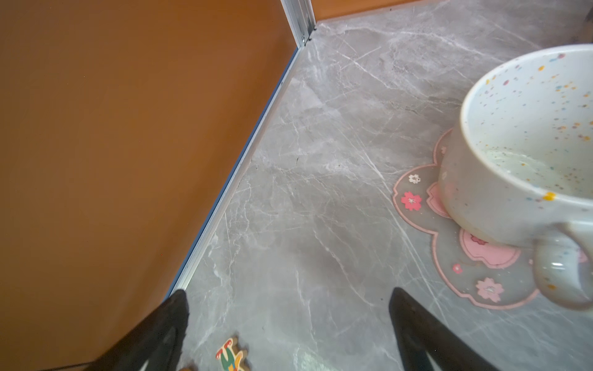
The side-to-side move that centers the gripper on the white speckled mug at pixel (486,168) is 10.0 cm to the right.
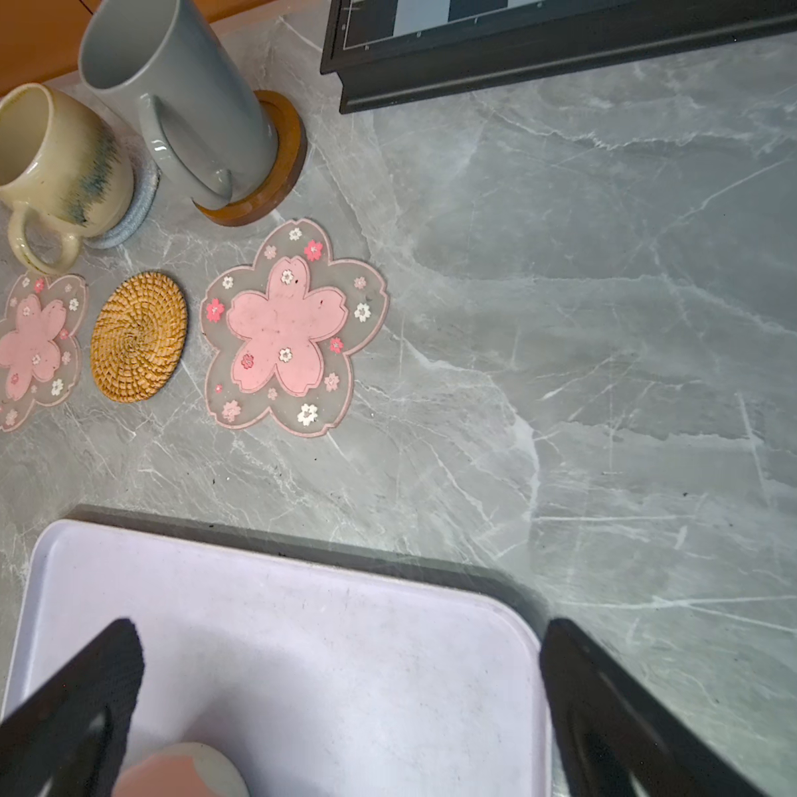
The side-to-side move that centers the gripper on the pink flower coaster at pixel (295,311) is 3.6 cm to the left.
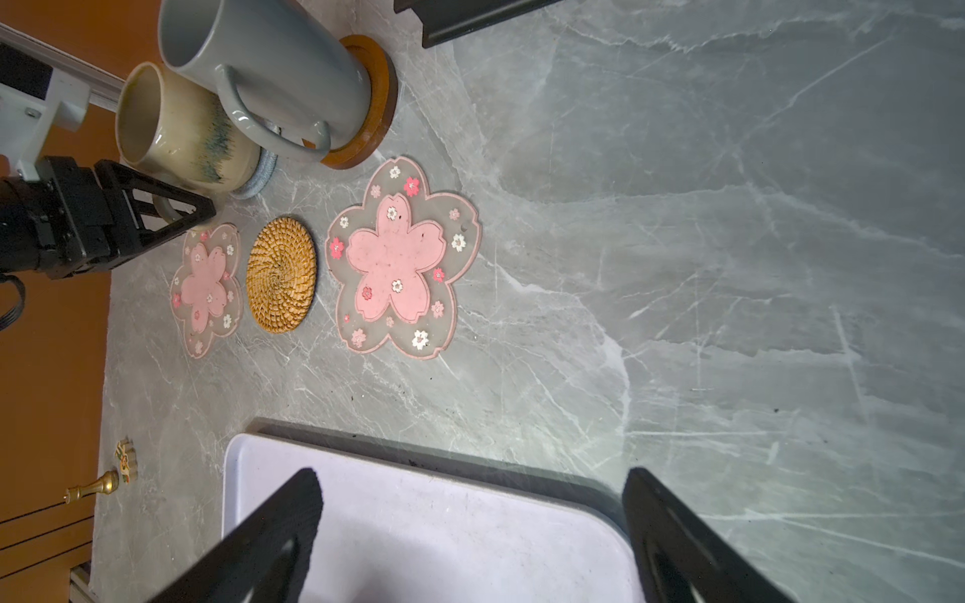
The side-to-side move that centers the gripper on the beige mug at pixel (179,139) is 24.9 cm to the left.
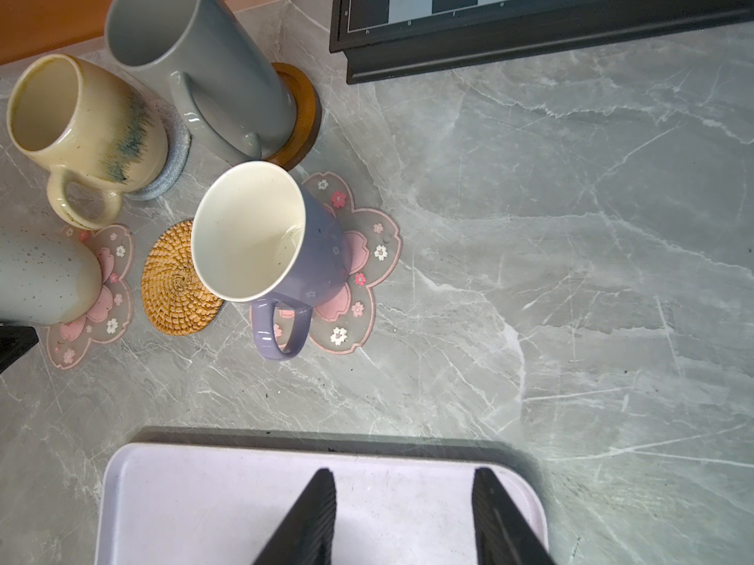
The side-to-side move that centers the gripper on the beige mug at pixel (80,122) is 26.3 cm to the left.
